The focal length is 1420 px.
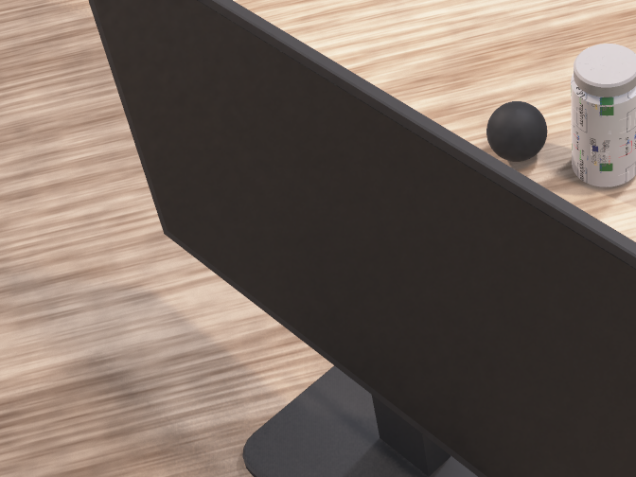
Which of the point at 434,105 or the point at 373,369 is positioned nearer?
the point at 373,369

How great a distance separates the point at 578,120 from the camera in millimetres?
1257

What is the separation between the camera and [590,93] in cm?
122.5

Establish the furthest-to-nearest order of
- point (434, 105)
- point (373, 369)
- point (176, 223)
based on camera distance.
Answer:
1. point (434, 105)
2. point (176, 223)
3. point (373, 369)

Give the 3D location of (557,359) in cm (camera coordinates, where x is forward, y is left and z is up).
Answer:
(81.5, -13.8, -6.9)

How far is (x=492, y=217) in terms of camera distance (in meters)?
0.78

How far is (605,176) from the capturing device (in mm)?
1288

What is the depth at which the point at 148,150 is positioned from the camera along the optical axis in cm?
112.4

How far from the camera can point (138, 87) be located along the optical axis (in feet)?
3.47

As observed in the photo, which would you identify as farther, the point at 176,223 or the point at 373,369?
the point at 176,223

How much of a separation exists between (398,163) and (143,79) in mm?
291

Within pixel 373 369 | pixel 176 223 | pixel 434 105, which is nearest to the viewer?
pixel 373 369

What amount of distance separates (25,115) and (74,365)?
34.9 centimetres

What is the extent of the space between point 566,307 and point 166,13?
13.59 inches

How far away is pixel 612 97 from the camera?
1.22m

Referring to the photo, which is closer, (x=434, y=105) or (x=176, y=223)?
(x=176, y=223)

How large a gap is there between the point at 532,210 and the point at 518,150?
578 millimetres

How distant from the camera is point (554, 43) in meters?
1.45

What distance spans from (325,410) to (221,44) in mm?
378

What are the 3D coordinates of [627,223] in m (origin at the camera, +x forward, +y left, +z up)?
(1.272, -0.278, 0.013)

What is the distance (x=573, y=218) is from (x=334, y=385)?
499 mm

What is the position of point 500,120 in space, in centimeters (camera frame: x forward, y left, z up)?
(131.1, -16.8, 10.9)

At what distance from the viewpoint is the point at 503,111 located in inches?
51.71
